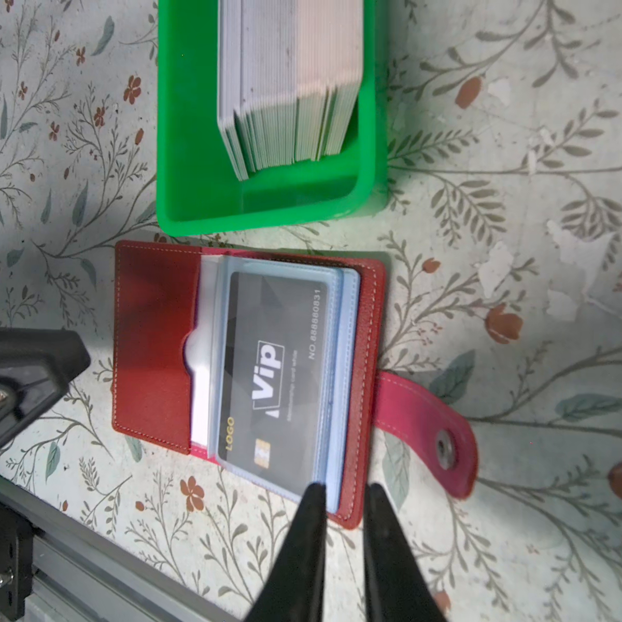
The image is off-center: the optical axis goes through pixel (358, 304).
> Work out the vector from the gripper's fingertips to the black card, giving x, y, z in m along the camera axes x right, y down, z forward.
-0.029, -0.048, 0.058
